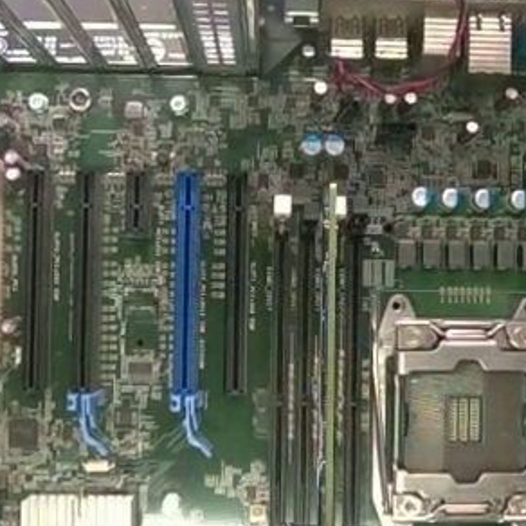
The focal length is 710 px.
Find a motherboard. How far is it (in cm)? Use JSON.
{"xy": [227, 312], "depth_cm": 29.3}
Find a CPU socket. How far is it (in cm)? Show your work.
Location: (467, 447)
Endpoints: (469, 319), (469, 521)
Size in the image = 521 − 319 = 202 px
True size ≈ 8.3 cm
Distance = focal length × true size / size in the image = 710 × 8.3 / 202 = 29.2 cm
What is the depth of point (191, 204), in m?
0.29
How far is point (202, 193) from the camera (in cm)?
29.5
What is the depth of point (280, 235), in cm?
29.3
